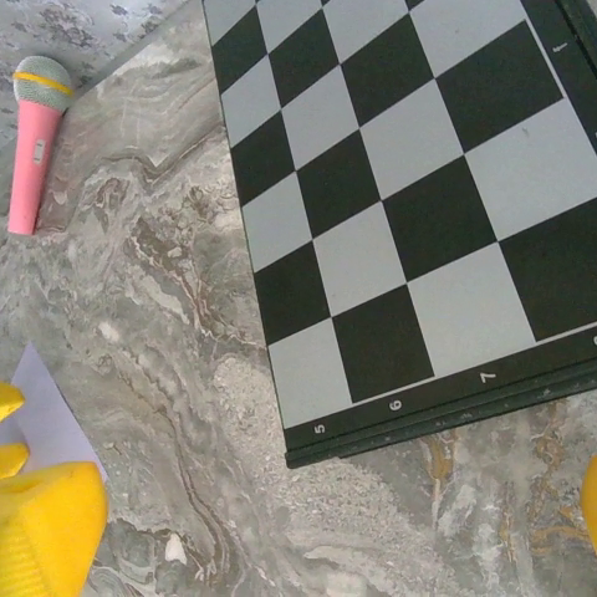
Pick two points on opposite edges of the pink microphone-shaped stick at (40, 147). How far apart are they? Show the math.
Real size ≈ 15.2 cm
Opposite edges: (38, 212), (44, 57)
Size in pixels = sqrt((44 - 38)^2 + (212 - 57)^2) = 155 px
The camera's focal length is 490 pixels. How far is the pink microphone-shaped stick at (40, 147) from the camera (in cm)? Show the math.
Depth = focal length * real size / size in pixels = 490 * 15.2 / 155 = 48.1 cm
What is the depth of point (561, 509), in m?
0.191
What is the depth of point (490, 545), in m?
0.204
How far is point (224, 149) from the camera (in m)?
0.345
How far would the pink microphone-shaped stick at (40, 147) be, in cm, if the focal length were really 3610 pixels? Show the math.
Depth = focal length * real size / size in pixels = 3610 * 15.2 / 155 = 354.0 cm
